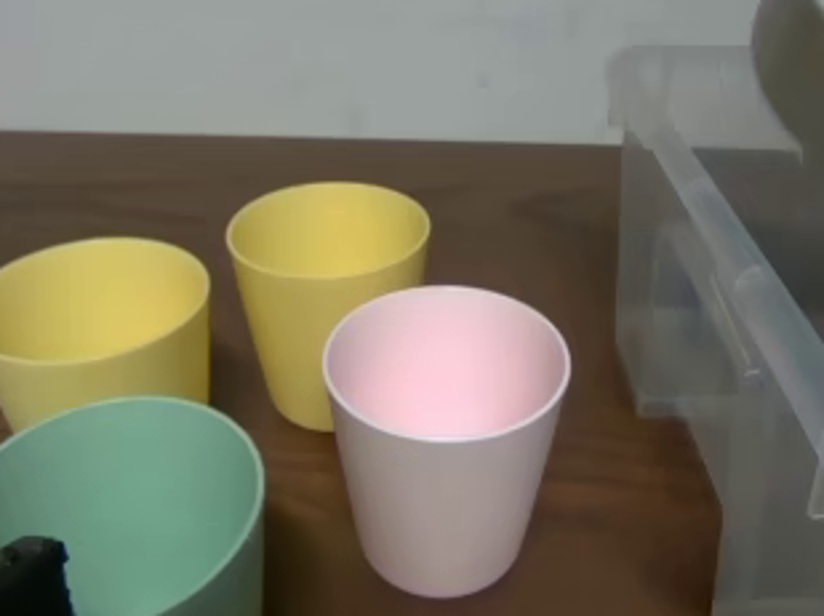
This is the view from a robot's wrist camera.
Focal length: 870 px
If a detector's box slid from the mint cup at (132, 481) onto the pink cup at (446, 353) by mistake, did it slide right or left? right
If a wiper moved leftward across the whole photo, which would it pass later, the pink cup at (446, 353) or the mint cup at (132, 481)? the mint cup
